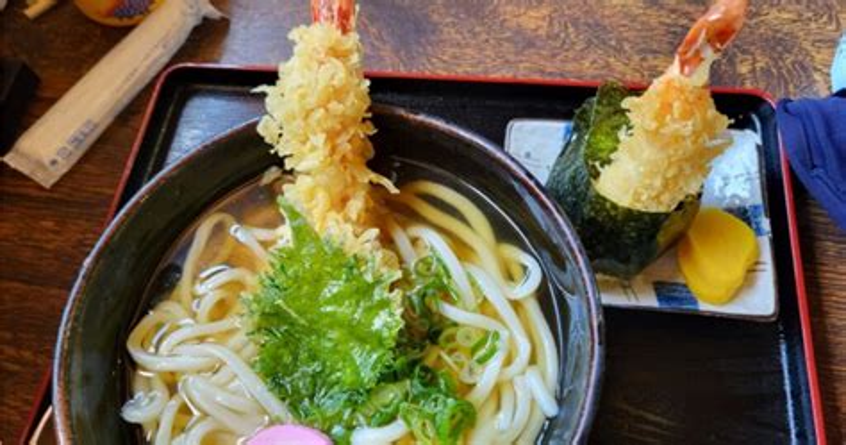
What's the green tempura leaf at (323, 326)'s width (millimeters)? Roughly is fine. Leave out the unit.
65
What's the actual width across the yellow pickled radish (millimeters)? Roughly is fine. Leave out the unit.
43
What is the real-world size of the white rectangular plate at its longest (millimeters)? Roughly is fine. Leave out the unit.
147
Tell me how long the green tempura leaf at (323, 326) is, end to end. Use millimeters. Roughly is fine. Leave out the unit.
98
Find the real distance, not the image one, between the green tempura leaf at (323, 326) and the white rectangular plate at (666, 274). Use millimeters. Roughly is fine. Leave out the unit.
167
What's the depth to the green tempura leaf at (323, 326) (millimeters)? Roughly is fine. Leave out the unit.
560
